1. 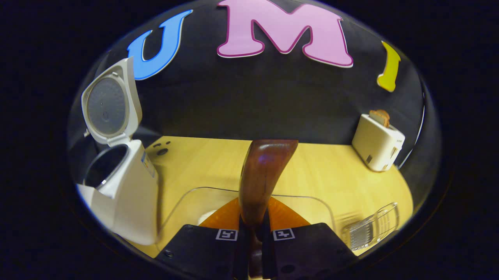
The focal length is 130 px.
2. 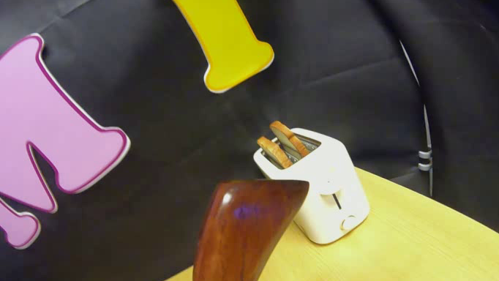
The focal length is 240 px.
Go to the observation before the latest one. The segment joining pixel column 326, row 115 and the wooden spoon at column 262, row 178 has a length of 39.9 cm.
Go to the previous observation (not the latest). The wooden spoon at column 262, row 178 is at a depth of 7.2 cm.
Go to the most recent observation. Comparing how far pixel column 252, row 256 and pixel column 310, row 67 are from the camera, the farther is pixel column 310, row 67.
